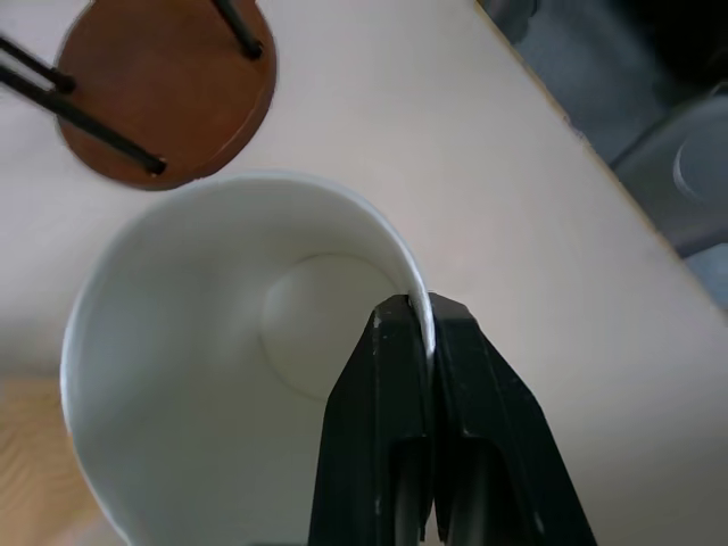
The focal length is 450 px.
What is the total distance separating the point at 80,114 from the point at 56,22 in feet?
0.285

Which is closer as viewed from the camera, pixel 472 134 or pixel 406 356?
pixel 406 356

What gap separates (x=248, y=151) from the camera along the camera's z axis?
0.191 metres

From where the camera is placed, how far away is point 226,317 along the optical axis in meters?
0.130

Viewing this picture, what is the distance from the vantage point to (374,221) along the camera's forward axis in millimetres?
81

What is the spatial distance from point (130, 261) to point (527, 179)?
144mm

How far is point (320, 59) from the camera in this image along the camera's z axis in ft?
0.632

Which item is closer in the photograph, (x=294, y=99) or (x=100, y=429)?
(x=100, y=429)

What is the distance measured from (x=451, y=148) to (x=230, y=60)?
0.338ft

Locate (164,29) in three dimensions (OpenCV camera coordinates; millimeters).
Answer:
(-90, -111, 200)

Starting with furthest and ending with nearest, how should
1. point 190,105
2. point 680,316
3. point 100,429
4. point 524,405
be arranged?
point 190,105
point 680,316
point 100,429
point 524,405

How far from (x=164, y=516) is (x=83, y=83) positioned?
203mm

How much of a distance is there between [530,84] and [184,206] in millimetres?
153

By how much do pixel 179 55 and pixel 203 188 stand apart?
152mm

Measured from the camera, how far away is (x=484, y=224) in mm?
174

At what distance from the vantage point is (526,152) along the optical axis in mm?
175

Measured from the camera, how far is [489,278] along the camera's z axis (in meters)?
0.171

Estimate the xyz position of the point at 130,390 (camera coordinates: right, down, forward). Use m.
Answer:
(-0.048, 0.024, 0.091)

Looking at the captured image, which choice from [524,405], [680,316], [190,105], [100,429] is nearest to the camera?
[524,405]

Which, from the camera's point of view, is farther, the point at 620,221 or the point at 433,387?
the point at 620,221

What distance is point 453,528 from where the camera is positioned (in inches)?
2.51

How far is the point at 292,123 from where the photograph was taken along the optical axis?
0.625 feet

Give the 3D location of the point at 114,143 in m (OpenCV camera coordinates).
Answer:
(-0.100, -0.053, 0.178)
